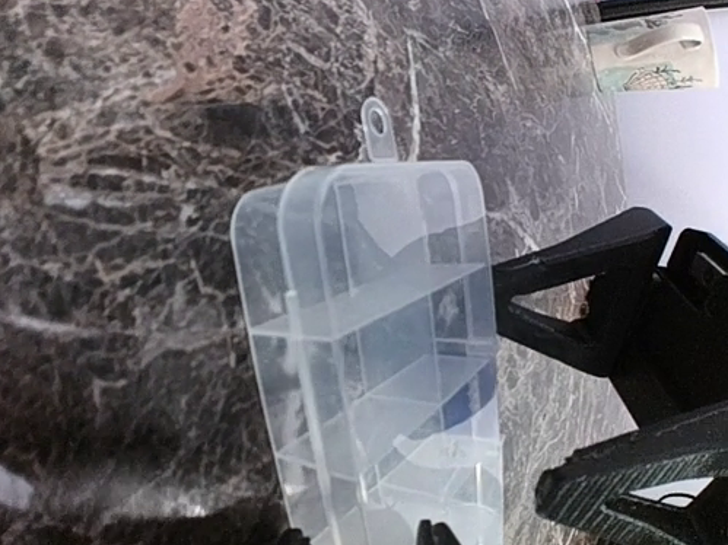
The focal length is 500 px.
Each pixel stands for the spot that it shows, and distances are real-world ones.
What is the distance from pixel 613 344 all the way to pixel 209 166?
0.495 ft

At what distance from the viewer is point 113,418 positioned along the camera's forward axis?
65mm

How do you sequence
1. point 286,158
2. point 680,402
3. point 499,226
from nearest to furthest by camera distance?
point 286,158 < point 680,402 < point 499,226

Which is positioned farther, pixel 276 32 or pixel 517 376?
pixel 517 376

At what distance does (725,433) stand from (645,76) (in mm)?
493

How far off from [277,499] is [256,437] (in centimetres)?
1.5

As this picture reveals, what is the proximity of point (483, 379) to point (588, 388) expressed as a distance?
0.945 feet

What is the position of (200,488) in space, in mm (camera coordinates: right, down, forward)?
(-28, 37, 77)

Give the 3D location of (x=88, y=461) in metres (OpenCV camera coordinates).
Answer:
(-0.039, 0.027, 0.061)

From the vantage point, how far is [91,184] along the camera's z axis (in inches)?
2.49

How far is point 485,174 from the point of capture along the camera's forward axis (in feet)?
0.602

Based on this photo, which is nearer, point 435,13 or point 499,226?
point 435,13

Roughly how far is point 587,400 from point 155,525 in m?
0.361

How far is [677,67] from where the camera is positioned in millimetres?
422

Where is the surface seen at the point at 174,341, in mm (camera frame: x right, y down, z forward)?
(-30, 11, 75)

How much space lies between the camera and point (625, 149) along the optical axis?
700 millimetres

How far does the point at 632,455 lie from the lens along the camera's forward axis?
0.089m

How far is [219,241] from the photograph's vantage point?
3.26 inches

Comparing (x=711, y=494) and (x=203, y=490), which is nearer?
(x=203, y=490)

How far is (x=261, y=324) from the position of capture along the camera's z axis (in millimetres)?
87

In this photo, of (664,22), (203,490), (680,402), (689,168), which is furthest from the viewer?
(689,168)

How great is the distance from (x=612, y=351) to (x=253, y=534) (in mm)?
141

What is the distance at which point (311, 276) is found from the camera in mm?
84
